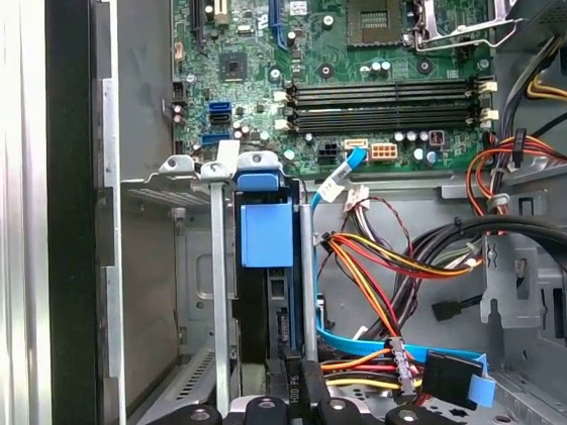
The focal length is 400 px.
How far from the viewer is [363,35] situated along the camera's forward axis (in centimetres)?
31.2

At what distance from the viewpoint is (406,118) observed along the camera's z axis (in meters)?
0.30

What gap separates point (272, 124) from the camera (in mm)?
310

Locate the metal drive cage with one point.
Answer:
[175,170]

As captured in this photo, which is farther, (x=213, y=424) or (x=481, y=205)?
(x=481, y=205)

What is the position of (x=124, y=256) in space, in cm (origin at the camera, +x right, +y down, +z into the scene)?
(-8.7, 2.5, 21.6)

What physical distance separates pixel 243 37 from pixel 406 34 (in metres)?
0.13

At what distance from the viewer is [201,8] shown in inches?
12.39

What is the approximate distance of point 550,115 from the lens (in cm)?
31.5

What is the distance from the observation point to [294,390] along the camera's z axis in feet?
0.46

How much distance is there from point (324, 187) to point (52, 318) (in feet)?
0.55

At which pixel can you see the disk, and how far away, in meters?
(266, 234), 0.166 meters

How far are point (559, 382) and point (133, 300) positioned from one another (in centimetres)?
25.8

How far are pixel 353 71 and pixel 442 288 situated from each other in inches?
7.21

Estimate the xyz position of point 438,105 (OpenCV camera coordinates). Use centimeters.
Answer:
(11.6, -8.0, 30.4)

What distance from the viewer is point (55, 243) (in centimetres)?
15.2

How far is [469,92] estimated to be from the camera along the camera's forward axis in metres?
0.30

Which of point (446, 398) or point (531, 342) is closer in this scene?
point (446, 398)

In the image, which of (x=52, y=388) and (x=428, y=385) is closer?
(x=428, y=385)
